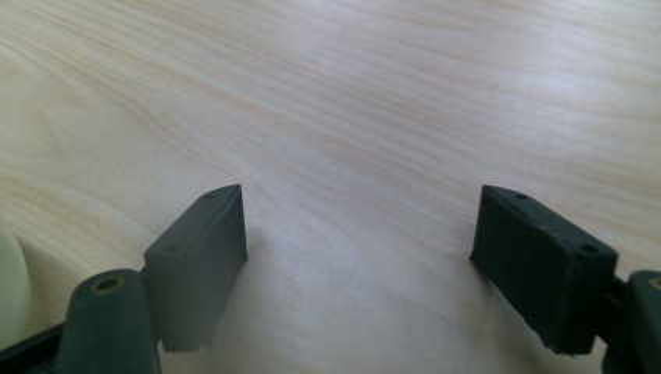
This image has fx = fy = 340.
farther object (point 262,94 | point 61,356) = point 262,94
point 340,80 depth (from camera) = 14.1 centimeters
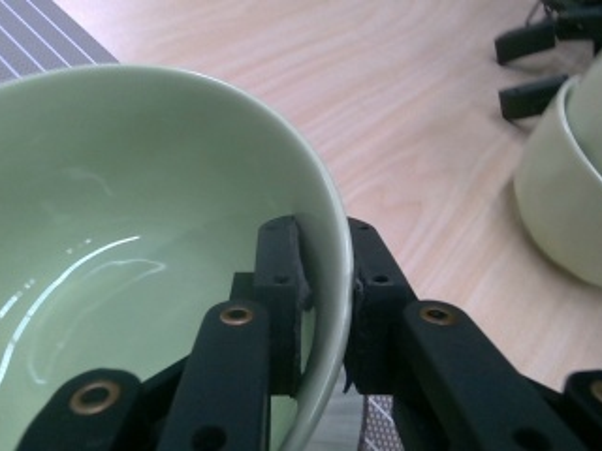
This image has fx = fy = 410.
farther object (point 57,359 | point 587,62) = point 587,62
point 2,365 depth (from camera) = 12.4 centimeters
